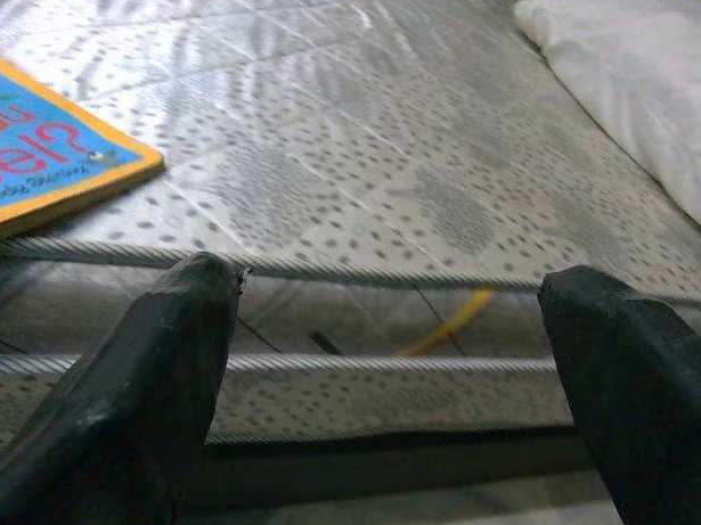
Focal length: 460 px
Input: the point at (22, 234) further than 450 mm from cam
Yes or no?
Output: No.
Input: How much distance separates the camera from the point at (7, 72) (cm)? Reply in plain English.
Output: The point at (7, 72) sits 34.6 cm from the camera.
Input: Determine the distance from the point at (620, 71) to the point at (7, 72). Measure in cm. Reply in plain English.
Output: Measured point to point, the point at (620, 71) and the point at (7, 72) are 71.5 cm apart.
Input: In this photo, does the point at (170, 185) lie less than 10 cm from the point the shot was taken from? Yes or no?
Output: No.
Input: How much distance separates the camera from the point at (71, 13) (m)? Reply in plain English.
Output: In this image, the depth of the point at (71, 13) is roughly 0.435 m.
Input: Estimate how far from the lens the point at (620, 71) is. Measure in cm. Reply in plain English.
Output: The estimated depth of the point at (620, 71) from the camera is 63.8 cm.
